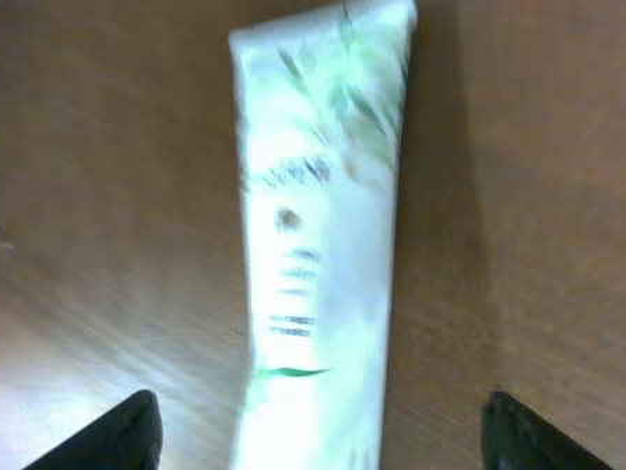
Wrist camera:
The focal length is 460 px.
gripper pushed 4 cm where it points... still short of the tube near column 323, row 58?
Yes
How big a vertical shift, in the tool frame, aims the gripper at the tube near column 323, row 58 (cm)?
Up 6.7 cm
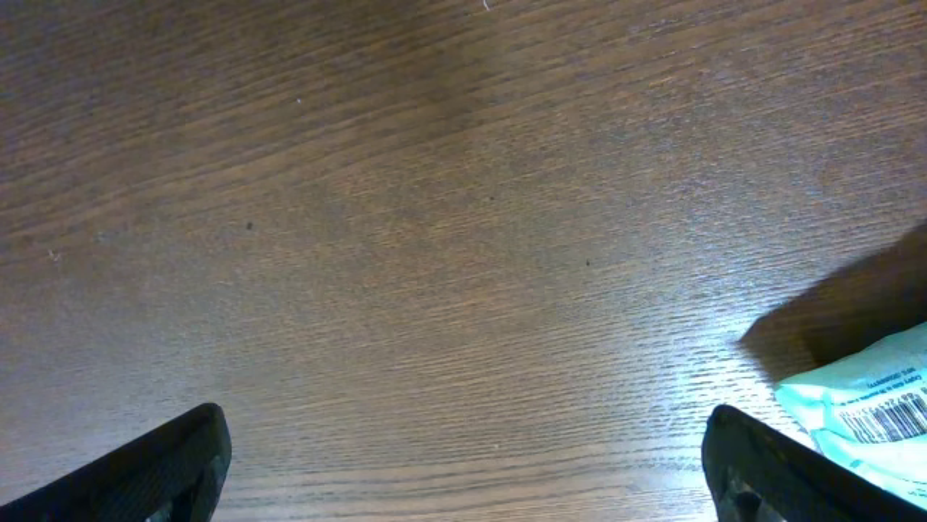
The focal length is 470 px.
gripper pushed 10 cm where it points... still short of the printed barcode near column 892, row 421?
No
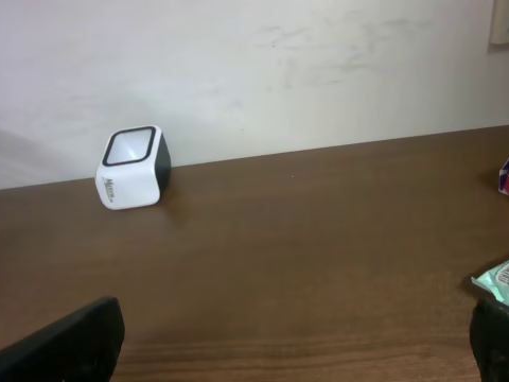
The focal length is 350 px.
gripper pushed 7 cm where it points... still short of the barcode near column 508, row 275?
Yes
